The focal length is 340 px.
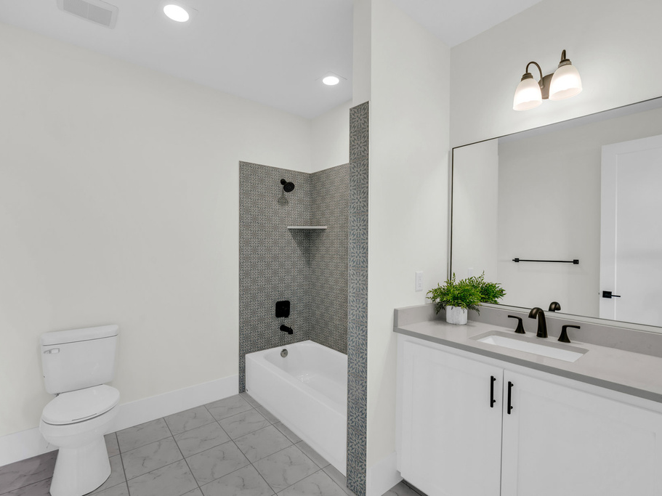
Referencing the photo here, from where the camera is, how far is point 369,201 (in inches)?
69.9

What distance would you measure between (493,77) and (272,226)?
2125 millimetres

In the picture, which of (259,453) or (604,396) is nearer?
(604,396)

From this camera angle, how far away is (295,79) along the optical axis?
2682mm

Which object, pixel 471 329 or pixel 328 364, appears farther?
pixel 328 364

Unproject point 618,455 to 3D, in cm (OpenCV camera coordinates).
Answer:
(97, 70, 112)

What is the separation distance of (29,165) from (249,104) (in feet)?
5.50

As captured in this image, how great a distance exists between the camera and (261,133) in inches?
125

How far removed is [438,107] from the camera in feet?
7.09

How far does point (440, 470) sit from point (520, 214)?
142cm

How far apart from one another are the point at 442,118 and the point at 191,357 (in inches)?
103

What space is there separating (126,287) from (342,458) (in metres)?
1.89

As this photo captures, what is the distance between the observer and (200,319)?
9.23 ft

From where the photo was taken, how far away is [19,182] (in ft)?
6.87

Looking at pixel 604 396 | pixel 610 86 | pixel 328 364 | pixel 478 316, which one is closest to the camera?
pixel 604 396

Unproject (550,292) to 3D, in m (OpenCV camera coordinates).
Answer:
(1.18, 0.24, 1.78)

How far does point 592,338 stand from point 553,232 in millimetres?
557

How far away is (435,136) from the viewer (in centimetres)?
214

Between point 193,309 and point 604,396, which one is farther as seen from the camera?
point 193,309

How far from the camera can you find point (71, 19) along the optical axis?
2.02 metres

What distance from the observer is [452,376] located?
5.23ft

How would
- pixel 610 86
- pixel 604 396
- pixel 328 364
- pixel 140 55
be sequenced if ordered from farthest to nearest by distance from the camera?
pixel 328 364, pixel 140 55, pixel 610 86, pixel 604 396

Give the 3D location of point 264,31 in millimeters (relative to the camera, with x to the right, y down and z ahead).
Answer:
(-415, -1348, 2111)
